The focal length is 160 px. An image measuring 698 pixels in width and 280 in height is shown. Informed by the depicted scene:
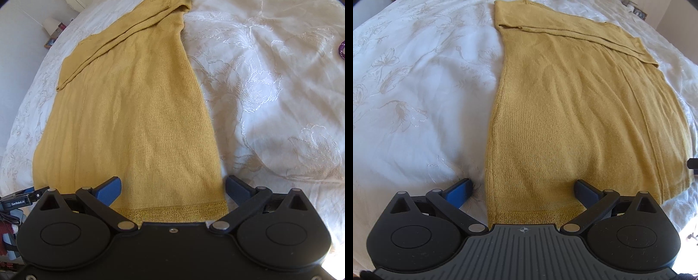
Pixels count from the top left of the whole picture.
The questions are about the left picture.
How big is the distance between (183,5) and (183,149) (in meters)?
0.264

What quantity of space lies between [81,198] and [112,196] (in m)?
0.038

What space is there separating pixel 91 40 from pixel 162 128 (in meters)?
0.435

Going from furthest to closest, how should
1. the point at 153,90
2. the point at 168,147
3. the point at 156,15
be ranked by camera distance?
the point at 156,15
the point at 153,90
the point at 168,147

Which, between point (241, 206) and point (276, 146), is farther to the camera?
point (276, 146)

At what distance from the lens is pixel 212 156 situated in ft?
0.413

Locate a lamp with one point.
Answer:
[50, 26]

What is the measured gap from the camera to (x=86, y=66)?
0.291m

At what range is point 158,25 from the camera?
0.214 meters

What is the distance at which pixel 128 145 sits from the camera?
152 millimetres

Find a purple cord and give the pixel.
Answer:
(341,49)

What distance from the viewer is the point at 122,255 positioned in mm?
40

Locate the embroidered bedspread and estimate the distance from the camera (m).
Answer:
[269, 107], 0.112 m

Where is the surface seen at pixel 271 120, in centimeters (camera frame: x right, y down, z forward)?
(7.7, -1.7, 11.1)

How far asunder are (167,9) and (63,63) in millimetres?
398

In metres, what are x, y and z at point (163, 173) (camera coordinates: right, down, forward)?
(-0.010, 0.027, 0.133)

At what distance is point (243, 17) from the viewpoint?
0.147 m

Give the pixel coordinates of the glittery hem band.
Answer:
(172, 212)

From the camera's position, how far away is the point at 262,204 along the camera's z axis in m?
0.068

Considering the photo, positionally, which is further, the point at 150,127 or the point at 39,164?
the point at 39,164

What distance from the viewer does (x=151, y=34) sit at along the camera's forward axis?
0.219 metres
